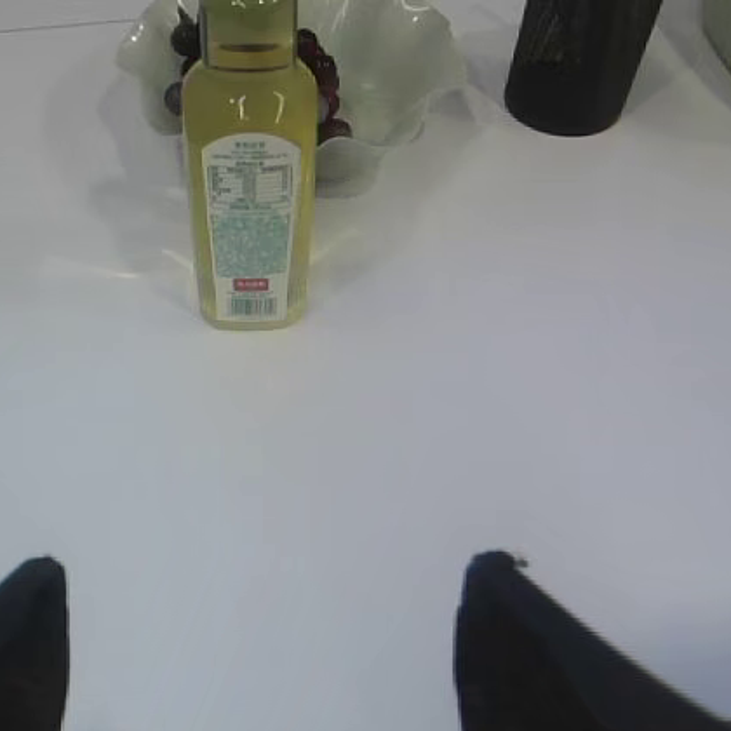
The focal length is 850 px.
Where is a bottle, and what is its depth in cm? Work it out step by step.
Position in the image: (248, 174)
Edges: (187, 165), (315, 165)
Span in the image = 315 − 187 = 128 px
Actual span ≈ 5.8 cm
Depth = focal length × actual span / span in the image = 850 × 5.8 / 128 = 38.5 cm
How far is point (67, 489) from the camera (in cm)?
40.3
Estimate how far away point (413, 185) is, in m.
0.541
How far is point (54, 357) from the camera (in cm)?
45.5
